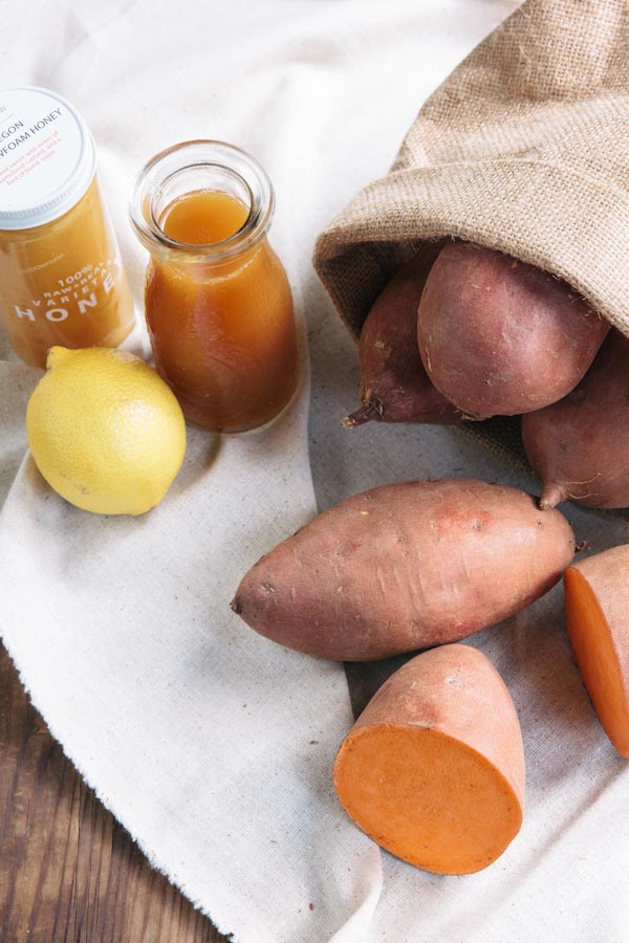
Tell me how far into the scene the glass bottle of honey @ <215, 285> sits, measured from the camera. I need it in mm. Tell me briefly. Roughly 712 mm from the viewpoint.
Tell me how far into the scene the cut sweet potato half @ <437, 764> sits, measured from the camera. I need it in mm. Tell me briefly. About 686 mm.
Please verify whether the lens is less than 1500 mm from the lemon @ <106, 431>. Write 1 for yes and 0 for no. 1
Give me the direct distance from the lemon @ <106, 431> to the spot at pixel <512, 505>. I need it in mm. Tell me briefly. 188 mm or so.
